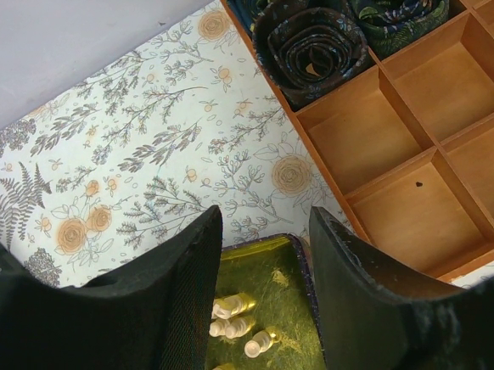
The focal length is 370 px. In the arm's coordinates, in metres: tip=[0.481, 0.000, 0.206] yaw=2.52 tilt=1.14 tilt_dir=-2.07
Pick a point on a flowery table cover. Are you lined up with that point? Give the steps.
Flowery table cover: at (165, 140)
Where the gripper would land, going straight down: (328, 242)
Gap right in the picture ~ -0.174 m
Gap up in the picture ~ 0.115 m
Picture right, in the arm's axes = (cos(yaw), sin(yaw)) = (cos(2.52), sin(2.52)) = (-0.813, 0.582)
Picture up, in the arm's axes = (-sin(yaw), cos(yaw)) = (-0.582, -0.813)
Move = gap right * picture right + gap up * picture up = -0.174 * (-0.813, 0.582) + 0.115 * (-0.582, -0.813) = (0.075, -0.195) m
New position = tip + move = (0.481, 0.000) + (0.075, -0.195) = (0.556, -0.195) m
Distance to move = sqrt(0.075**2 + (-0.195)**2) = 0.209 m
Lined up (within 0.02 m)? 0.209 >= 0.02, so no
